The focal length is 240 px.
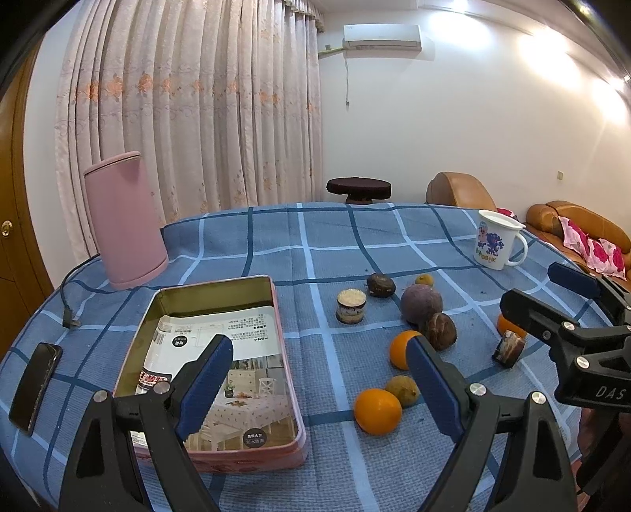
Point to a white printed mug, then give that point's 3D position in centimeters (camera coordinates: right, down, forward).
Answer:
(498,244), at (33.1, -4.9, 35.3)

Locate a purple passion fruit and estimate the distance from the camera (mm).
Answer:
(420, 303), 242 mm

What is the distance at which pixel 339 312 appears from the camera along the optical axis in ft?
0.888

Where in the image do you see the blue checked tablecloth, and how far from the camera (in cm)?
(323, 244), 44.8 cm

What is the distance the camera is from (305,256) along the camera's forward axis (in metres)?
0.407

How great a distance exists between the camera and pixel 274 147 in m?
1.675

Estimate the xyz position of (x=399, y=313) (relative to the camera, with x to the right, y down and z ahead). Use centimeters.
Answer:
(10.1, 5.2, 28.5)

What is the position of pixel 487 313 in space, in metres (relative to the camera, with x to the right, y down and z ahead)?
(0.227, 0.057, 0.264)

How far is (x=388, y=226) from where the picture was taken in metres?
0.486

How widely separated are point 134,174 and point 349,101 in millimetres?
2567

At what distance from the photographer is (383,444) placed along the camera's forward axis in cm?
14.4

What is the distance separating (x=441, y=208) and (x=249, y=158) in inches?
52.66

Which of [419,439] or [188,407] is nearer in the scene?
[188,407]

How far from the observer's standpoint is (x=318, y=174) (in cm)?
246.0

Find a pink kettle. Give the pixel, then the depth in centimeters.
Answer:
(124, 220), 29.5 centimeters

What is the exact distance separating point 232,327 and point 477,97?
9.334ft

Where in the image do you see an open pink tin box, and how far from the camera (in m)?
(256, 361), 0.221 m

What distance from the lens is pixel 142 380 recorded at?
0.561 ft

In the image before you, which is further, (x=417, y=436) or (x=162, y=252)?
(x=162, y=252)

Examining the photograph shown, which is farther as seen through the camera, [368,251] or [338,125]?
[338,125]

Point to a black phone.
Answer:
[35, 387]

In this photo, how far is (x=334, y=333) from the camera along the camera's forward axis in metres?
0.257

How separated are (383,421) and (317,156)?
101.30 inches
